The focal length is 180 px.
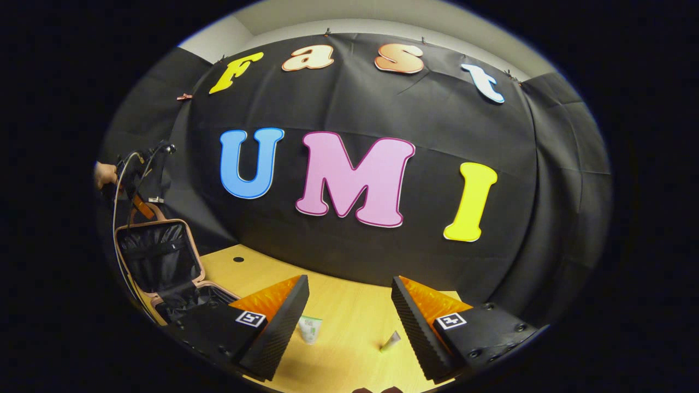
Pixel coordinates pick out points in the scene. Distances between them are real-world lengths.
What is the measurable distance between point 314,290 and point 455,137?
78.4 centimetres

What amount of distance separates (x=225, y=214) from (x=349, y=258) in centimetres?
61.6

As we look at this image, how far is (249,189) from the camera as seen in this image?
60.1cm

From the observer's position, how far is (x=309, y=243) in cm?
62.0

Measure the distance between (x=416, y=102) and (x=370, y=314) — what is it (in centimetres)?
81.1

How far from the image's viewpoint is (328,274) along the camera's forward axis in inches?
25.88

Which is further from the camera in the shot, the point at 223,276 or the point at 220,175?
the point at 220,175

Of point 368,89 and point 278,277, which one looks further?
point 278,277

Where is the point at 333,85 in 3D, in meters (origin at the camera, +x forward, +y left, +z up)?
(0.487, 0.062, 0.464)

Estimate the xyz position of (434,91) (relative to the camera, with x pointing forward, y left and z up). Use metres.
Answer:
(0.442, -0.296, 0.440)

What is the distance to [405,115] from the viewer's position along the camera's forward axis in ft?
1.561

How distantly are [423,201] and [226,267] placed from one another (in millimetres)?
828

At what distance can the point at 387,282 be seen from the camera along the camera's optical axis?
60.7 cm

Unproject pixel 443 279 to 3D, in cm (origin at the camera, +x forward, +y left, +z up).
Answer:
(55.1, -36.5, -34.7)

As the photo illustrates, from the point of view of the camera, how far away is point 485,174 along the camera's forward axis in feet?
1.489

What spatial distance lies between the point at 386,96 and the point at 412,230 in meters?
0.510

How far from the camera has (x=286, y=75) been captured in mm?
498

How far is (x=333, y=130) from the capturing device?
1.682 ft

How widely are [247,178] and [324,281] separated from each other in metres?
0.557

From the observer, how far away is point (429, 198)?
506 millimetres
